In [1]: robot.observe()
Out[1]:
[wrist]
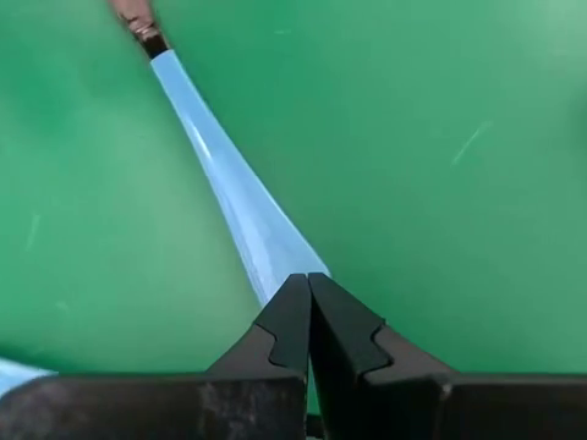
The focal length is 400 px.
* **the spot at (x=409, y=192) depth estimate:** 12.0 cm
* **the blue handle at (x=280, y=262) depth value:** 11.5 cm
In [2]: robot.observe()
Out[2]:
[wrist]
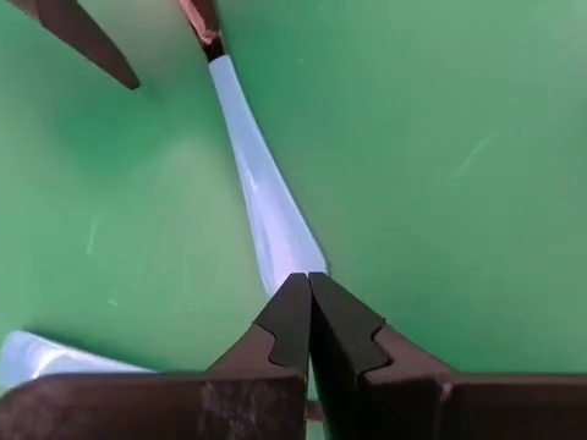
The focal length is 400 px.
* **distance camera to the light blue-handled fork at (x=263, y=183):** 14.1 cm
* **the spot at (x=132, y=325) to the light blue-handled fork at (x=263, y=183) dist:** 6.9 cm
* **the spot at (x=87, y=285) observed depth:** 14.7 cm
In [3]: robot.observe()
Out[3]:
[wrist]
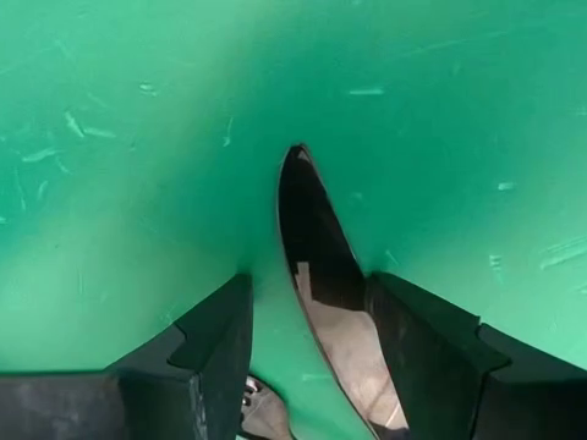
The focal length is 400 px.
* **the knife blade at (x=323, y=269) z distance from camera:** 10.2 cm
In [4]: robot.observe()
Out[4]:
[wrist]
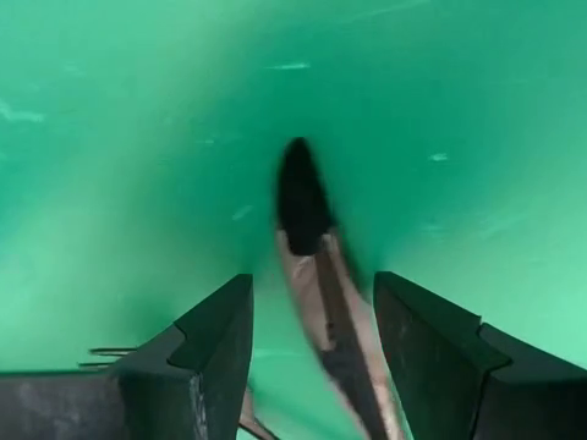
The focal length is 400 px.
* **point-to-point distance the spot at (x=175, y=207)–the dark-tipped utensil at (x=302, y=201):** 3.4 cm
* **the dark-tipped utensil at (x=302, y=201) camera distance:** 10.6 cm
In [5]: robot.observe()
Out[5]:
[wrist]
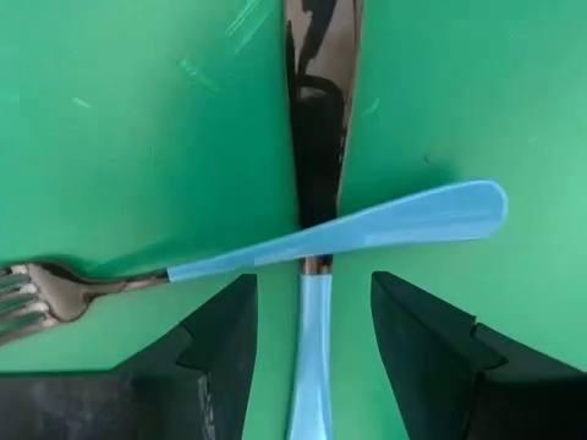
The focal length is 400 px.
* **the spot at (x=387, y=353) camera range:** 9.3 cm
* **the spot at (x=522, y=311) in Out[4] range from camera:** 12.3 cm
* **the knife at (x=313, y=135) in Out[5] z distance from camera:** 11.1 cm
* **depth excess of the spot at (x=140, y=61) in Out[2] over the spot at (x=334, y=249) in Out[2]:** 3.9 cm
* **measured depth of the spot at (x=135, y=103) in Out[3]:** 8.6 cm
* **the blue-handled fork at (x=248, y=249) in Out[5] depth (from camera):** 11.8 cm
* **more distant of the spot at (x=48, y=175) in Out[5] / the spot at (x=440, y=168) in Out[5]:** The spot at (x=440, y=168) in Out[5]
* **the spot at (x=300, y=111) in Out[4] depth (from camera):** 9.7 cm
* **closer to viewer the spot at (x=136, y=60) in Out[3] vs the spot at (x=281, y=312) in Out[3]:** The spot at (x=136, y=60) in Out[3]
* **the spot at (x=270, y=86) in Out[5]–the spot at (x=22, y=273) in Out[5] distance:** 8.8 cm
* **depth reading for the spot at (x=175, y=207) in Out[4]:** 10.5 cm
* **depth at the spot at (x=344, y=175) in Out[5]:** 11.9 cm
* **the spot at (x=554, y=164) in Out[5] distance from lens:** 13.0 cm
